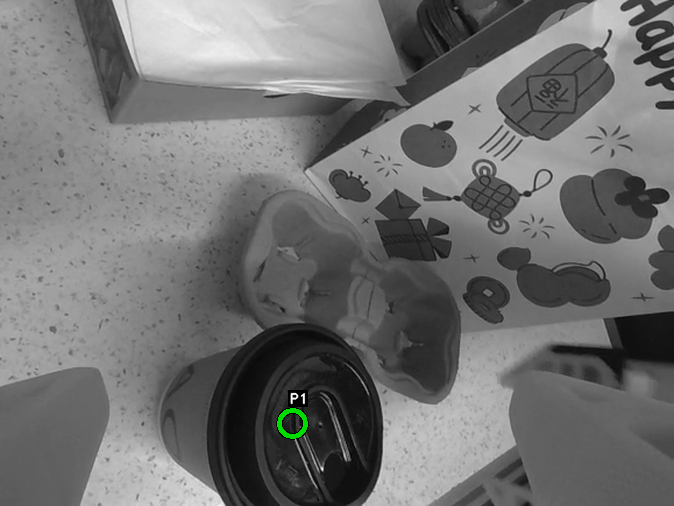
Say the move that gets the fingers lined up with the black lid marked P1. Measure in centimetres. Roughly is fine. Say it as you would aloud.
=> Left by one centimetre; down by eight centimetres
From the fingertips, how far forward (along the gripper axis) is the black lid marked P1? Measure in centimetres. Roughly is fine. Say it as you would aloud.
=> Six centimetres
